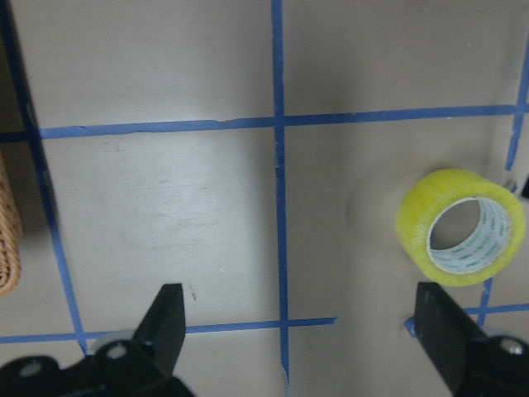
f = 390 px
Looking through the wrist camera, on which side of the gripper would you find the tape: left or right? -> right
To get the tape out of the picture by the longest sideways route, do I slide it left or right? -> left
